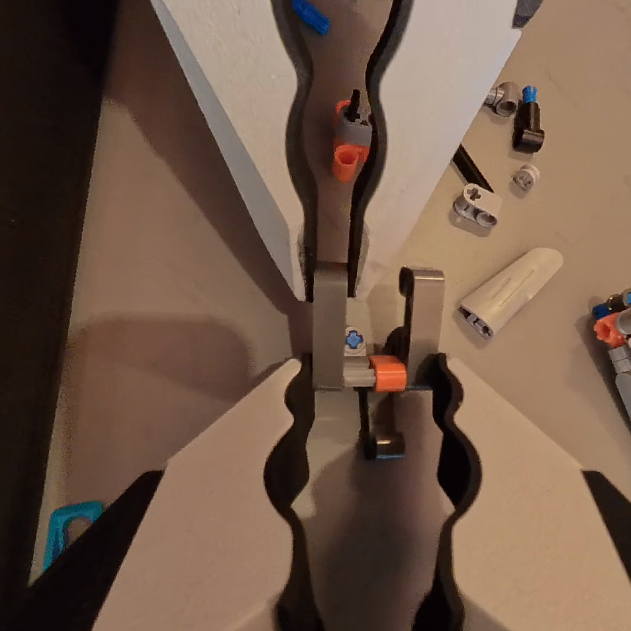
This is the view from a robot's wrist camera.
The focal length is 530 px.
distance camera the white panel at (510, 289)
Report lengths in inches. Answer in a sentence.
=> The estimated depth of the white panel at (510, 289) from the camera is 6.6 inches.
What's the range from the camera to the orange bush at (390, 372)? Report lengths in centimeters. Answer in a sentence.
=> The estimated depth of the orange bush at (390, 372) from the camera is 13.6 centimeters.
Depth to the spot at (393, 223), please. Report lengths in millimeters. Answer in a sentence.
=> The spot at (393, 223) appears at a camera distance of 122 millimeters.
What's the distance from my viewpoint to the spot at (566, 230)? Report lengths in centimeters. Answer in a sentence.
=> Along the camera's viewing axis, the spot at (566, 230) is 18.8 centimeters out.
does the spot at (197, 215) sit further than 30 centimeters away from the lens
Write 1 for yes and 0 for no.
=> 0
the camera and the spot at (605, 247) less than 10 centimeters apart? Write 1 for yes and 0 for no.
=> 0
